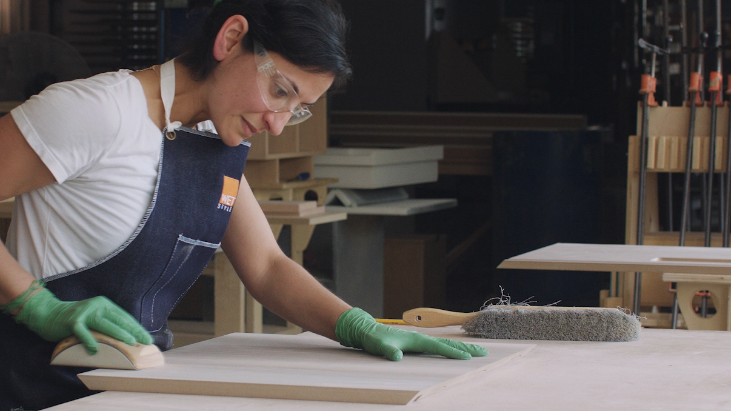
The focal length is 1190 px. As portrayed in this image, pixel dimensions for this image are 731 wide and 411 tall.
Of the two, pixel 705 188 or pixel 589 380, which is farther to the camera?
pixel 705 188

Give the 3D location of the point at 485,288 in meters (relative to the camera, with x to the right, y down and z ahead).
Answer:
(0.68, 0.47, 6.81)

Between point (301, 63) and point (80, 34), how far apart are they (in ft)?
28.2

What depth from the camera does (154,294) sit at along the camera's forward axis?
1.87m

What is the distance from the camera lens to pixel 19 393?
69.6 inches

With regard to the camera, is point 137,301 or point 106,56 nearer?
point 137,301

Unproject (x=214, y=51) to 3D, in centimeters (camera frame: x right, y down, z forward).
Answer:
(-22, -23, 176)

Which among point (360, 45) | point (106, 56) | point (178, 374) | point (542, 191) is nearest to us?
point (178, 374)

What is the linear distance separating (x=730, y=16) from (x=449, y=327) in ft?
29.3

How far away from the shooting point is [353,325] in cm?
185

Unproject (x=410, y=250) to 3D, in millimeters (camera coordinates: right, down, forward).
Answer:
(220, 224, 5938)

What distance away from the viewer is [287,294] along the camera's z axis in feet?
6.56

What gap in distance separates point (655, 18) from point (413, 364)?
5.77 metres

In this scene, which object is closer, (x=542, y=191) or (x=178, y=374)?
(x=178, y=374)

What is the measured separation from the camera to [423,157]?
585 cm

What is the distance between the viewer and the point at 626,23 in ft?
23.4

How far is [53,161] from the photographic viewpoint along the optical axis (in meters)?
1.67

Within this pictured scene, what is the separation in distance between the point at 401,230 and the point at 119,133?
15.2ft

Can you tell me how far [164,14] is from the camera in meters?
5.61

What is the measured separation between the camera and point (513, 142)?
20.0 ft

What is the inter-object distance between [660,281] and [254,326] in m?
1.38

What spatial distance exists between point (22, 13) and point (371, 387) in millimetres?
15395

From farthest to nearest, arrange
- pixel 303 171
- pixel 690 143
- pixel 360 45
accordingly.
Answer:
pixel 360 45 → pixel 303 171 → pixel 690 143
